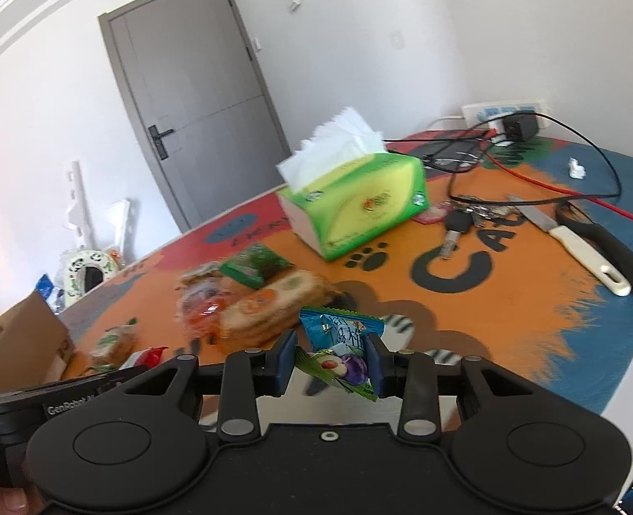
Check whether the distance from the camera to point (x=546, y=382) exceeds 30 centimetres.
no
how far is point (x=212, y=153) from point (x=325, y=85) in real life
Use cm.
Approximately 95.4 centimetres.
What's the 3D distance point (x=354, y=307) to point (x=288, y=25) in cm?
Estimated: 137.7 centimetres.
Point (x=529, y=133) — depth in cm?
Approximately 38.1 centimetres.
